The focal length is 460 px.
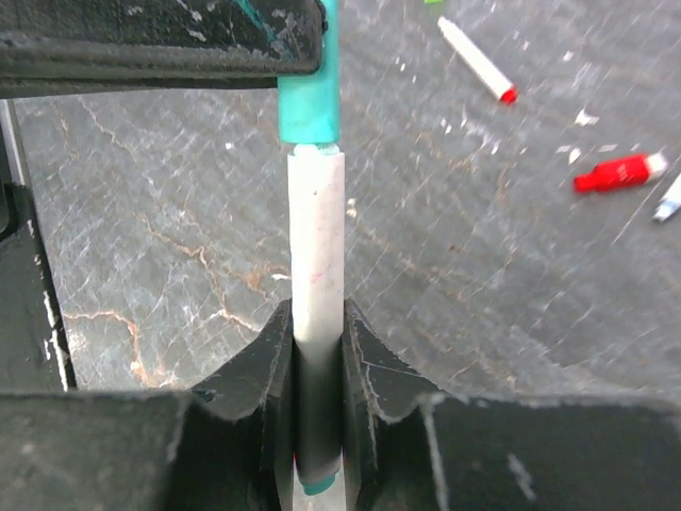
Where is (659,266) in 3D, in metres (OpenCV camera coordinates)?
(0.156, 0.005, 0.229)

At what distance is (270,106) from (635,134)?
22.8cm

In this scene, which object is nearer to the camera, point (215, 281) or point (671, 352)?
point (671, 352)

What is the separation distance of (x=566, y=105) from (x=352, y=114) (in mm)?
129

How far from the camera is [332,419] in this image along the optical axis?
0.371 ft

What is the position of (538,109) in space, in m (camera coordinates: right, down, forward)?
(0.117, -0.087, 0.275)

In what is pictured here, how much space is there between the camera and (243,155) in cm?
32.0

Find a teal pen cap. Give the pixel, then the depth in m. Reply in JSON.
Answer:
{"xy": [309, 106], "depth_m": 0.091}

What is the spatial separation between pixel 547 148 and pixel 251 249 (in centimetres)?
18.5

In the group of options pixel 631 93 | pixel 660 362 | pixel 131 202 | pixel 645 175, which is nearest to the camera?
pixel 660 362

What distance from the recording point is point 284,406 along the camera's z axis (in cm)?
8.4

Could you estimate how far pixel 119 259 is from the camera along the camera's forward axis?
1.037 feet

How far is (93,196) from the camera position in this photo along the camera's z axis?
34.4 cm

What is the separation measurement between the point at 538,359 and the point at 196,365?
190mm

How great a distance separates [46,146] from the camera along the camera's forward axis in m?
0.38

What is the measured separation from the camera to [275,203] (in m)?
0.30

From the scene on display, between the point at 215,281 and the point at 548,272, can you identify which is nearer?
the point at 548,272

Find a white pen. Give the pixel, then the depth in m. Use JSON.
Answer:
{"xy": [316, 234], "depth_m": 0.101}

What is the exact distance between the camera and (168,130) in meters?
0.35
